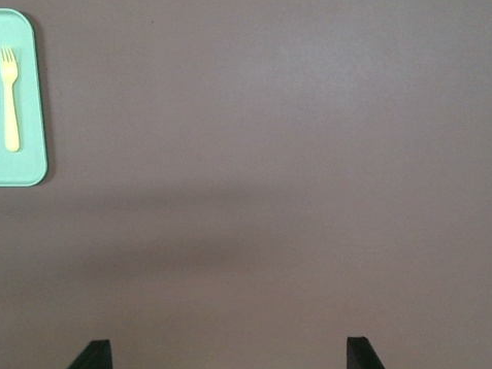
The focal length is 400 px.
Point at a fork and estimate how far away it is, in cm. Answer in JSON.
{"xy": [7, 58], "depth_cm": 60.1}
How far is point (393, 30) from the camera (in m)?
0.590
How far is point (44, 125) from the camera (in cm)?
62.5
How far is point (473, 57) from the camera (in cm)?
59.6
